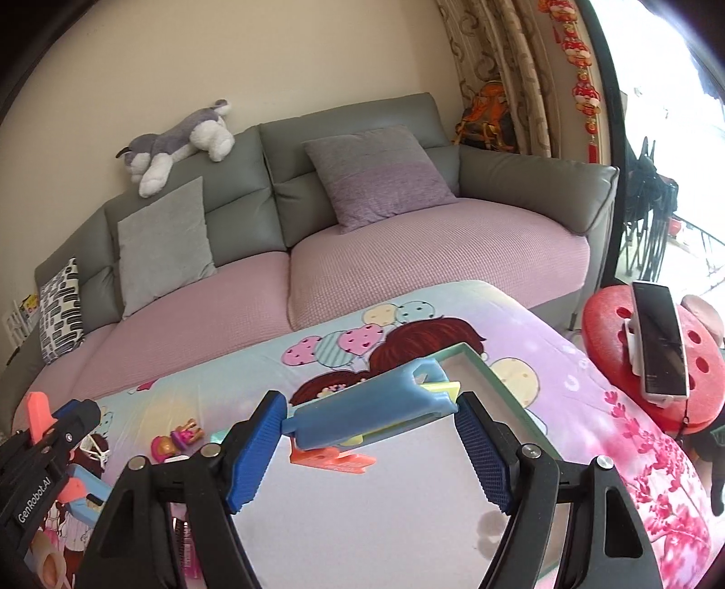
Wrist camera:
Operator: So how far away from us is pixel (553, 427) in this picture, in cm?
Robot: 20.2 cm
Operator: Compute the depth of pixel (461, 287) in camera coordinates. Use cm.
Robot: 43.6 cm
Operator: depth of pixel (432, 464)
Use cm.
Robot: 21.5 cm
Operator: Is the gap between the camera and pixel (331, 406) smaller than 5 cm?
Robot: no
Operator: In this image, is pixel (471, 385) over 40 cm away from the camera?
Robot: no
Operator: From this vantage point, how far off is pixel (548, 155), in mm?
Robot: 785 mm
